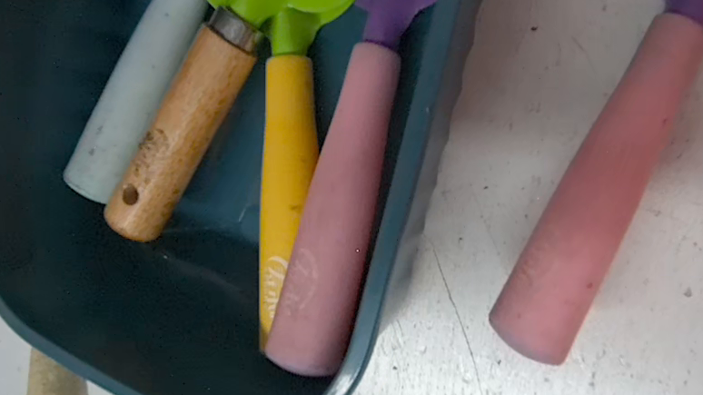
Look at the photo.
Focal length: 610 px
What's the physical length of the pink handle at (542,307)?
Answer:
Looks like 10.5 centimeters.
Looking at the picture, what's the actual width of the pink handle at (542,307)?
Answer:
Probably around 2.3 centimeters.
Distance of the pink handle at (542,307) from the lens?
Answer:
17.7 centimeters or so.
